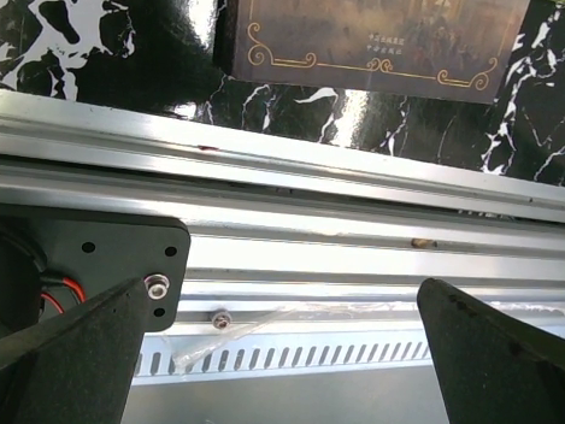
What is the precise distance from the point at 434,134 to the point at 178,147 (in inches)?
5.92

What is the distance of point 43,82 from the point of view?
0.654ft

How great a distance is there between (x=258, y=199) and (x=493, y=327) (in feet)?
0.596

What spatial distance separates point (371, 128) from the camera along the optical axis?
10.45 inches

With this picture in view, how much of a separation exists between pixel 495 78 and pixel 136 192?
196 mm

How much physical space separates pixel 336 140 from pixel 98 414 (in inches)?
7.47

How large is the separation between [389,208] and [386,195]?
0.044 ft

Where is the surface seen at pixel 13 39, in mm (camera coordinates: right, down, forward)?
(-106, -68, 189)

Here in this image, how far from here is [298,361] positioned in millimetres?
331

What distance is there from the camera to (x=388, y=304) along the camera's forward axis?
33.3 centimetres

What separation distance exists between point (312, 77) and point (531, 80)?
0.160m

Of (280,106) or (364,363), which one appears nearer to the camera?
(280,106)

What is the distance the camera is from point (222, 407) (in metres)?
0.326

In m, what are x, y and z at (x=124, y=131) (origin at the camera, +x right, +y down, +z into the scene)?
(-0.074, -0.038, 0.224)

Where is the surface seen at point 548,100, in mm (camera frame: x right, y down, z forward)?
(173, -72, 302)

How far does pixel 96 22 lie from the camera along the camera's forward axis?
0.644 feet

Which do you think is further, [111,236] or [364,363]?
[364,363]

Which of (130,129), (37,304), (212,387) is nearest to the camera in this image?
(37,304)

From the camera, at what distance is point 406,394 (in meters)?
0.398

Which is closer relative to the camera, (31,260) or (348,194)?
(31,260)

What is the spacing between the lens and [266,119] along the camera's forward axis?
0.793 feet

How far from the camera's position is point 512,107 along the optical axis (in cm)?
29.5

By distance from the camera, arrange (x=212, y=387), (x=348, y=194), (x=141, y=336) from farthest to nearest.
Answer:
(x=212, y=387)
(x=348, y=194)
(x=141, y=336)
